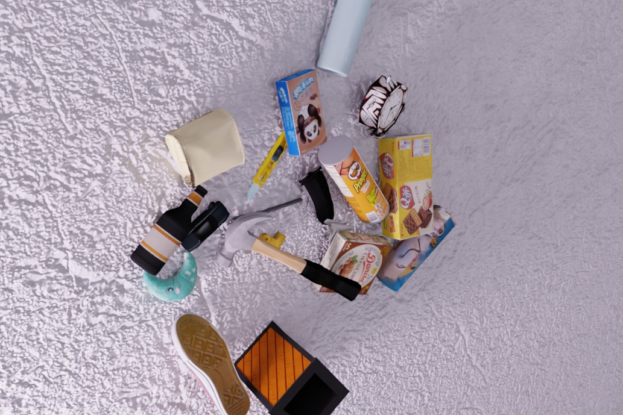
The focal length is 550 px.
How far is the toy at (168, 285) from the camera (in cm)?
105.7
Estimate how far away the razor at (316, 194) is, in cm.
116.6
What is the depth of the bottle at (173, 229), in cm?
101.1
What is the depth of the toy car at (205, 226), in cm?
105.7
